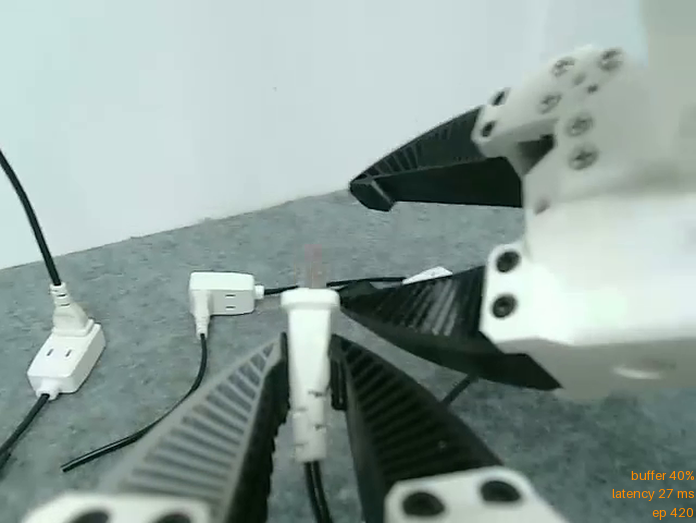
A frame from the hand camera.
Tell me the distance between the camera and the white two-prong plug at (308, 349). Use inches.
about 4.6 inches
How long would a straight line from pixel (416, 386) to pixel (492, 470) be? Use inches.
about 1.0 inches
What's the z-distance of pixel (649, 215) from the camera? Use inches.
about 3.9 inches
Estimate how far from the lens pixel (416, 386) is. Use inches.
about 4.0 inches
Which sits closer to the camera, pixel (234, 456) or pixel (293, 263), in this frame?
pixel (234, 456)
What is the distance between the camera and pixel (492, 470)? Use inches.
about 3.1 inches
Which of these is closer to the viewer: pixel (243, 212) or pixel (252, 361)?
pixel (252, 361)
